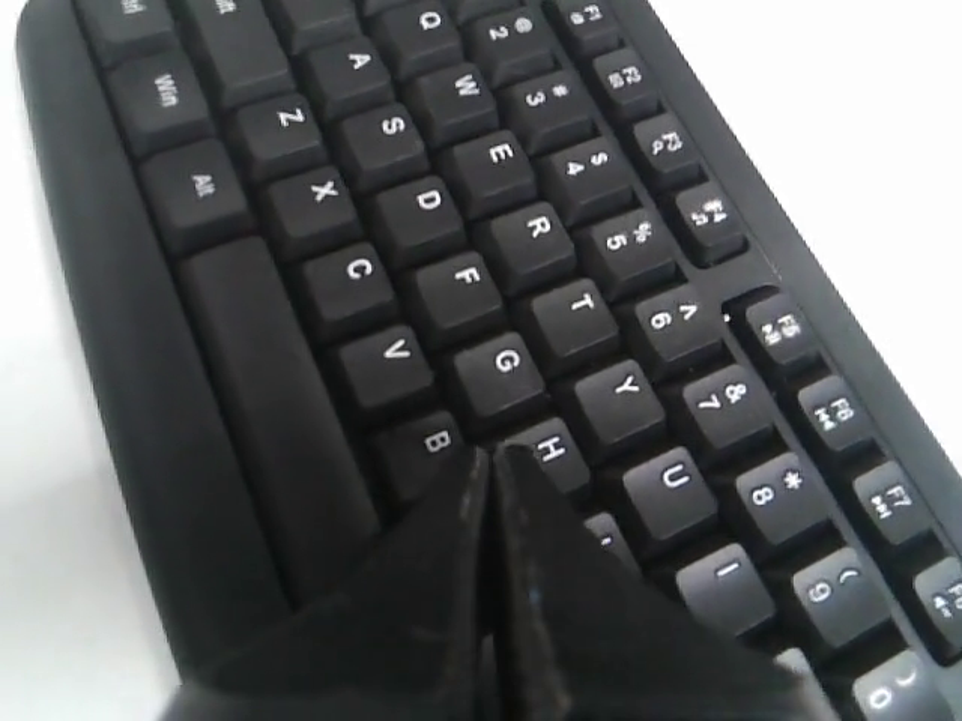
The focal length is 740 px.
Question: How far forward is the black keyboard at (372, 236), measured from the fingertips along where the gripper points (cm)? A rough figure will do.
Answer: 5 cm

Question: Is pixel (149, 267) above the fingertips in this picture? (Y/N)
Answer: Y

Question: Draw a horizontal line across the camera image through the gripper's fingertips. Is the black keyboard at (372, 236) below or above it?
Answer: above

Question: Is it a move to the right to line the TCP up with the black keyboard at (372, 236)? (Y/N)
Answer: N

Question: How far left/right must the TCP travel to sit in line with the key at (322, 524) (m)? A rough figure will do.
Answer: left by 0.03 m

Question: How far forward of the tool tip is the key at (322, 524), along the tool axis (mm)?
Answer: 6 mm

